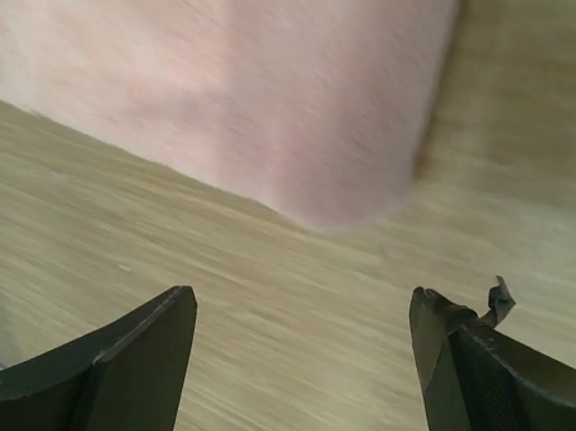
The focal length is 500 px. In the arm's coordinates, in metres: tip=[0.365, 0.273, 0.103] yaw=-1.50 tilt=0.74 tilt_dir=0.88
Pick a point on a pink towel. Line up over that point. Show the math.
Pink towel: pixel (131, 66)
Spot straight below the gripper: (404, 222)
Error right in the image ≈ -0.120 m
Error up in the image ≈ 0.059 m
Image right, in the arm's axes = (cos(yaw), sin(yaw)) = (cos(-1.50), sin(-1.50)) = (0.071, -0.997)
Image up, in the arm's axes = (-sin(yaw), cos(yaw)) = (0.997, 0.071)
Move = error right · image right + error up · image up = -0.120 · (0.071, -0.997) + 0.059 · (0.997, 0.071) = (0.050, 0.124) m
Goal = tip + move = (0.365, 0.273) + (0.050, 0.124) = (0.415, 0.397) m
Length of the move = √(0.050² + 0.124²) = 0.134 m
Lined up before moving (within 0.02 m)? 0.134 ≥ 0.02, so no
